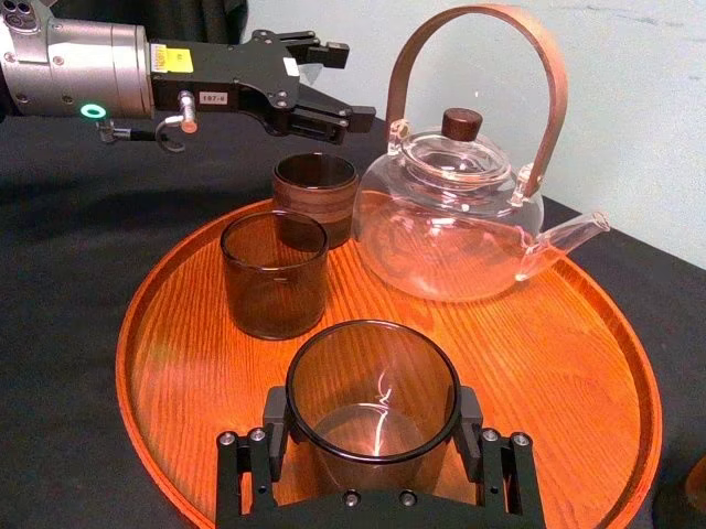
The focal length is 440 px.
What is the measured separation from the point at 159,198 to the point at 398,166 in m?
0.25

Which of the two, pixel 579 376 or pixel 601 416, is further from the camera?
pixel 579 376

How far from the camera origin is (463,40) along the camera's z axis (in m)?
0.51

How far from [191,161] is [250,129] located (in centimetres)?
12.2

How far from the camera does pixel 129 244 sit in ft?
1.18

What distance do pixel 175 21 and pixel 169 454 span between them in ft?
2.90

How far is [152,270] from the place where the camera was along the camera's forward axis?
0.31m

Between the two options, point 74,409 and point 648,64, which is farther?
point 648,64

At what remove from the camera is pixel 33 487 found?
7.90 inches

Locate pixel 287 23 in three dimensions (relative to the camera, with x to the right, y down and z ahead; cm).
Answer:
(-12.2, -44.4, 77.3)

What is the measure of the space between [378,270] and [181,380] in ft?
0.50

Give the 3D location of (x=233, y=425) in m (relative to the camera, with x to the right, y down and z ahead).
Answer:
(-0.065, 0.082, 0.229)

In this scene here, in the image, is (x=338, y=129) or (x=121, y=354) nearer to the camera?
(x=121, y=354)

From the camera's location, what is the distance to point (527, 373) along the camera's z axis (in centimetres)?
27.1

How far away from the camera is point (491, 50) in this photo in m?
0.49

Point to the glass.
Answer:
[374, 402]

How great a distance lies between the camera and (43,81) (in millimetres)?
253

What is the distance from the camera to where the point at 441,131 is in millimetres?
301
